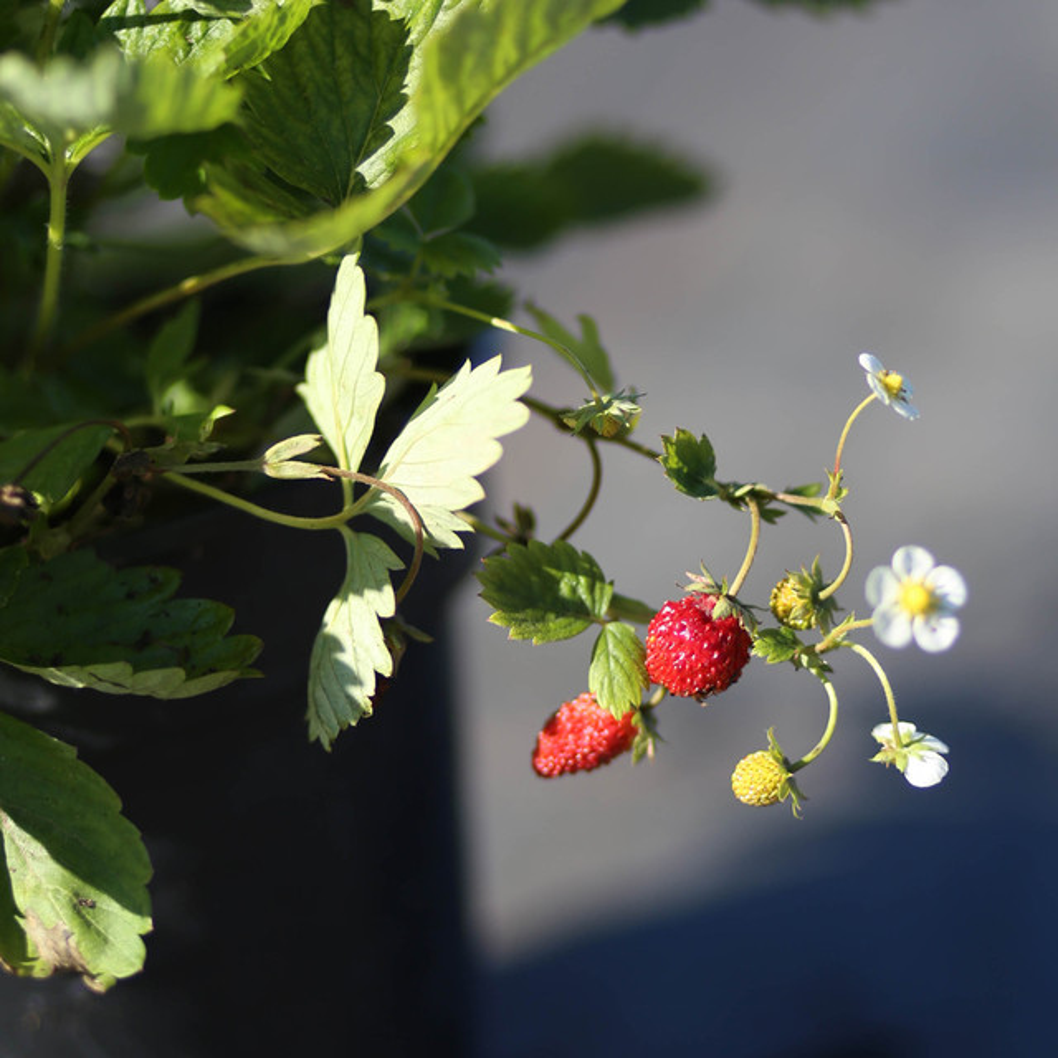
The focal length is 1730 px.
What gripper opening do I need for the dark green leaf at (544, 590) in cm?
1.2
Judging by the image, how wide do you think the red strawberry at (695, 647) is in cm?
1.2
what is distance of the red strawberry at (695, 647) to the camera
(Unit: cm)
20.6
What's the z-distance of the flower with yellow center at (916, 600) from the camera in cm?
19.2
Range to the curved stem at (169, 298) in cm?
25.5
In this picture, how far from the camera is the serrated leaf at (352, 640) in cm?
20.8
